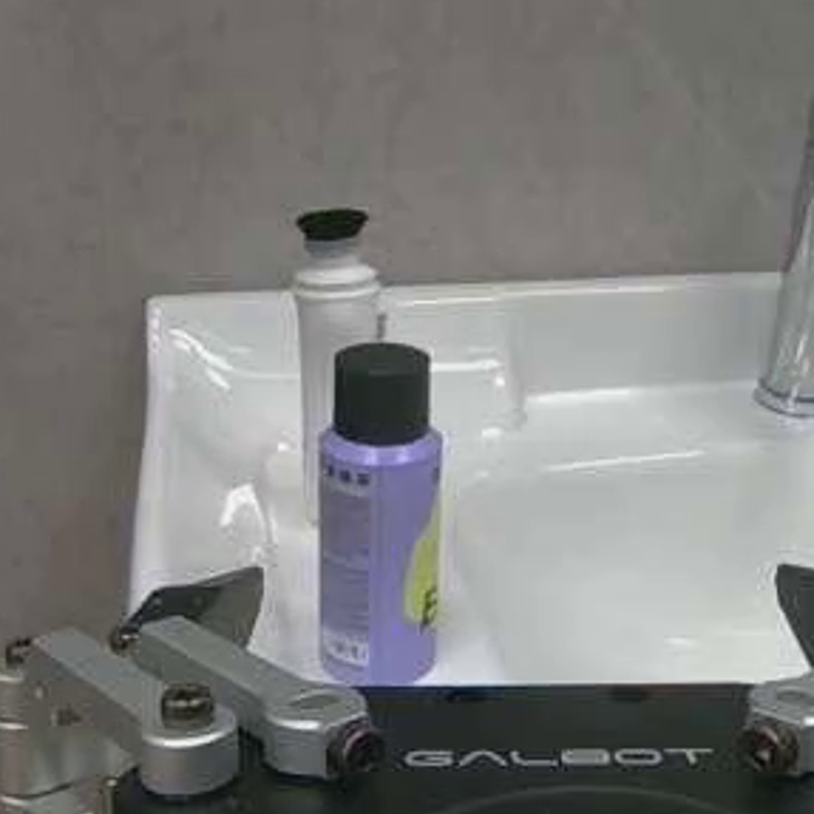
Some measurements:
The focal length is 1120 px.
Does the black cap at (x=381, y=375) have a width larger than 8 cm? No
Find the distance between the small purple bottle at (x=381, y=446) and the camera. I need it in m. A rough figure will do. Around 0.39 m
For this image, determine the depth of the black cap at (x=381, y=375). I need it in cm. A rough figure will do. Around 38 cm
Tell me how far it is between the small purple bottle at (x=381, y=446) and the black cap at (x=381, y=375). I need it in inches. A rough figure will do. Around 1 in
